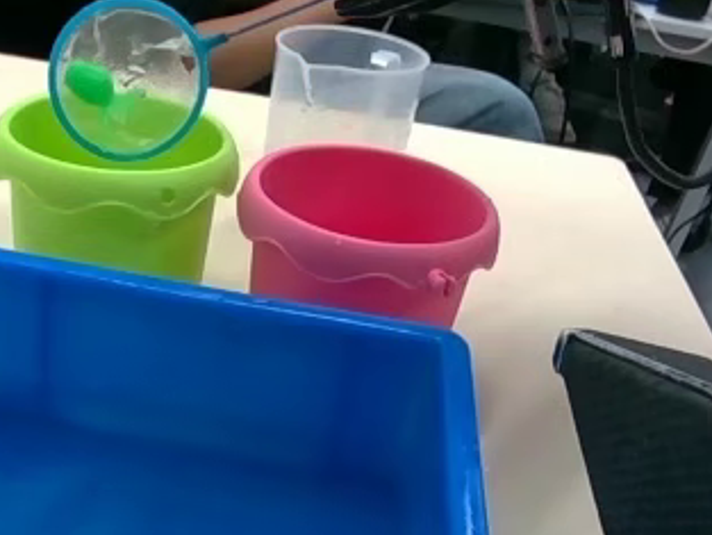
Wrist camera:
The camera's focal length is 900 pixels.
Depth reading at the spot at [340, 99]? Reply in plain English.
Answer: 51.4 centimeters, roughly.
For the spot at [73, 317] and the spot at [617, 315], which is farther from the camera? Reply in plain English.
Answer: I'd go with the spot at [617, 315].
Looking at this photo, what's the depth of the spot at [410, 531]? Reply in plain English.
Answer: The camera is 30.4 centimeters from the spot at [410, 531].
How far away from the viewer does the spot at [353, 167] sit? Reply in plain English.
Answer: 42.7 centimeters from the camera.
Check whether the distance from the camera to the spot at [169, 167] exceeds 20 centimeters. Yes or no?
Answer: yes
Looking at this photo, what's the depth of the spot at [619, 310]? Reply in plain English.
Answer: 54.1 centimeters.
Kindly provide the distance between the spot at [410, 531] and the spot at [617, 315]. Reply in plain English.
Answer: It's about 27.4 centimeters.
